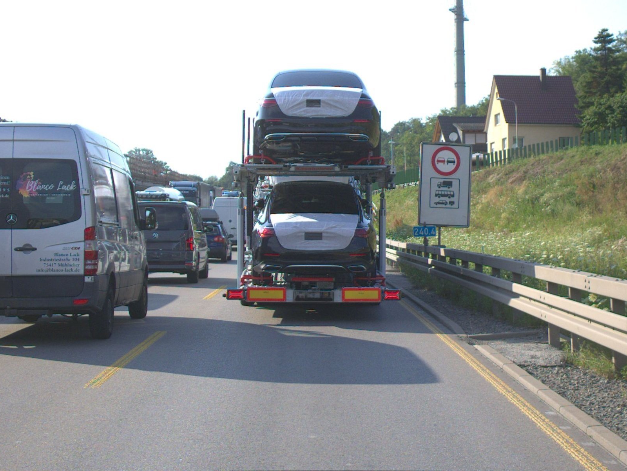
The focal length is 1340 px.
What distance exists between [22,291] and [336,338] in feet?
13.7

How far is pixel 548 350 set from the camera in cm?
1489

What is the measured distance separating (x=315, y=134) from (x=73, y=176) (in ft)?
14.6

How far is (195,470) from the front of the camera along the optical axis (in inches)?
323

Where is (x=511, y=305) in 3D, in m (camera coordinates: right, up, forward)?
(2.95, -1.04, 20.01)

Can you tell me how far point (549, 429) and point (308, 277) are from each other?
11.2 m

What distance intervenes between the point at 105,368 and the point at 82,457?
5.10m

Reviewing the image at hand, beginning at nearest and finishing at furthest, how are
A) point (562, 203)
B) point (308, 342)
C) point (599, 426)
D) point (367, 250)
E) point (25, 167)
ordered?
point (599, 426) → point (25, 167) → point (308, 342) → point (367, 250) → point (562, 203)

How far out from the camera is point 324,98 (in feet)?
61.8

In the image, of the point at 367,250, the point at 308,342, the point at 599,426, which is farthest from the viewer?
the point at 367,250

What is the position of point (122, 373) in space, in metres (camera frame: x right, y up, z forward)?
(-1.88, -1.34, 13.19)

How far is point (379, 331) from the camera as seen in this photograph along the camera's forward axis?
18334 millimetres

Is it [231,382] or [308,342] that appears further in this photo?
[308,342]

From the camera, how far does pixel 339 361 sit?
14.2 metres

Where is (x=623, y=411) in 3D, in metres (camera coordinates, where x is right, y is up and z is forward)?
(2.39, -1.35, 10.36)

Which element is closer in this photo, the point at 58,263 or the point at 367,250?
the point at 58,263

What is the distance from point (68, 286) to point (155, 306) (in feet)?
26.0

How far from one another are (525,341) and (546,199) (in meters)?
57.7

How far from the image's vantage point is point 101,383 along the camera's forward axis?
40.5ft

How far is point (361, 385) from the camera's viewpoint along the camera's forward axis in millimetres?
12249

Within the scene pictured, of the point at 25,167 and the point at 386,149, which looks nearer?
the point at 25,167

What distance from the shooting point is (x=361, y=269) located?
19.0 m

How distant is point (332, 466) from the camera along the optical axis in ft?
27.4
